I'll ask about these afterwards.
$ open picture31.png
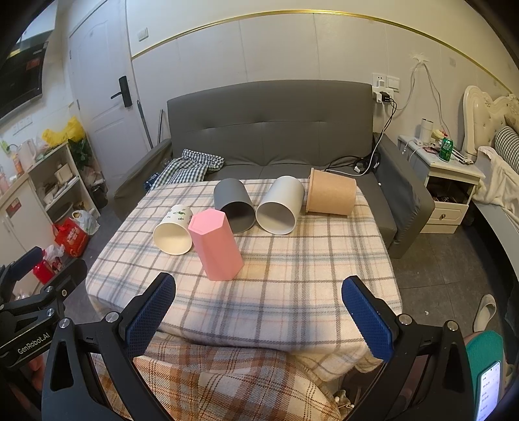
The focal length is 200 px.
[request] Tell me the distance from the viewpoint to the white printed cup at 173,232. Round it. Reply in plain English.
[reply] 33 centimetres.
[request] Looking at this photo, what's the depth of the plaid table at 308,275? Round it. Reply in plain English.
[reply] It's roughly 28 centimetres from the lens.
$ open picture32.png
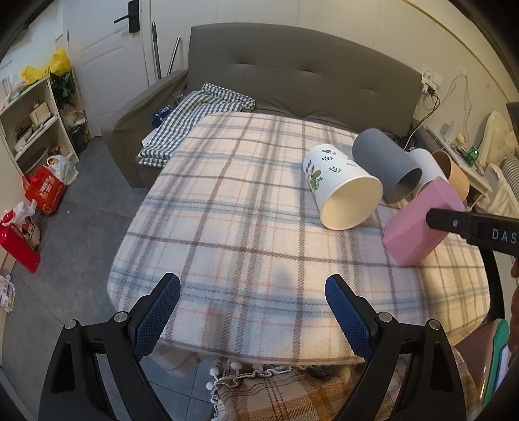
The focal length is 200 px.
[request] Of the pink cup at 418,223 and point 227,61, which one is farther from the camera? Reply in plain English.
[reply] I think point 227,61.
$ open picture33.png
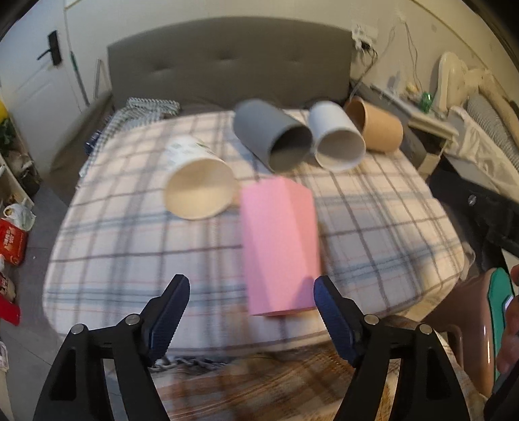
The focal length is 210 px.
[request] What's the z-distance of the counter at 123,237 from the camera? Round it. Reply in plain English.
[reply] Around 19 centimetres.
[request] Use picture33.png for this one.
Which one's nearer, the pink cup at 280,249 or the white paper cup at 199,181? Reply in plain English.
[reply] It looks like the pink cup is nearer.
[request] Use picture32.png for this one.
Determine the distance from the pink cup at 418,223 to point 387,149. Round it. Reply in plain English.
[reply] Roughly 12 centimetres in a straight line.
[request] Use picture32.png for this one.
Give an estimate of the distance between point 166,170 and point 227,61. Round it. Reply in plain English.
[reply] It comes to 81 centimetres.
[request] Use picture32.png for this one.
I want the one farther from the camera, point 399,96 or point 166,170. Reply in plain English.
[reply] That would be point 399,96.
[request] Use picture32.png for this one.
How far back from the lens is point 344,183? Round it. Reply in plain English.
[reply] Estimated at 15 centimetres.
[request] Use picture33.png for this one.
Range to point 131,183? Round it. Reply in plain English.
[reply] Around 25 centimetres.
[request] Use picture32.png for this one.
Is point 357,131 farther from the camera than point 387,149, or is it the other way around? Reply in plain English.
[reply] My answer is point 357,131.
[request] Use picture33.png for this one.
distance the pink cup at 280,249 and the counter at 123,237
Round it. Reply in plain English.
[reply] The distance is about 17 centimetres.
